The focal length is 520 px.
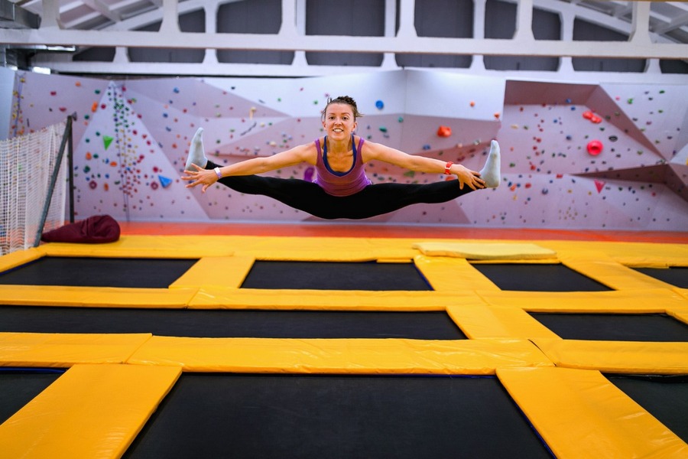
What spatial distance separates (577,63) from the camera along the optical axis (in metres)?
8.94

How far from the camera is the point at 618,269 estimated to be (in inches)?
171

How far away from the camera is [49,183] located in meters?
5.36

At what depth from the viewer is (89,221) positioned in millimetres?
5094

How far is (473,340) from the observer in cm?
269

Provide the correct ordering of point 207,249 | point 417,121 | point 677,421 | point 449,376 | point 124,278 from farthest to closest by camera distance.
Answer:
point 417,121
point 207,249
point 124,278
point 449,376
point 677,421

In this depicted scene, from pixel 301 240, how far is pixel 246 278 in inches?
57.3

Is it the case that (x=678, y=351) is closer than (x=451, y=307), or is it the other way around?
(x=678, y=351)

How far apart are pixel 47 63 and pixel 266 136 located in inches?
165

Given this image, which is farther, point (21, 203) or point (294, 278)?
point (21, 203)

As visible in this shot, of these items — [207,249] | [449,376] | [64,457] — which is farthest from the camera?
[207,249]

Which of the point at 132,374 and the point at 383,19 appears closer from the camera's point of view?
the point at 132,374

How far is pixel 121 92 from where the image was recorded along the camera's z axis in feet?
22.5

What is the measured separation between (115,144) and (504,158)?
5.30m

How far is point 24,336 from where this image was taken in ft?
8.67

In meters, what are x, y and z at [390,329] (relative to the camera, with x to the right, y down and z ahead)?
(0.27, 0.58, 2.98)

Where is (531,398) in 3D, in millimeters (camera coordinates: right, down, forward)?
(762, 687, 2096)

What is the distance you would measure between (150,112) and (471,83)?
166 inches

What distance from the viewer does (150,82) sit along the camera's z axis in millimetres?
6848

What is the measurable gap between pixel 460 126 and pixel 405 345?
14.9 feet

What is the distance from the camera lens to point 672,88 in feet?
22.7

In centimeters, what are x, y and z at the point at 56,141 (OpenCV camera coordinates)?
(-296, -91, 531)

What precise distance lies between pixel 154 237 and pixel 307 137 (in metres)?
2.53
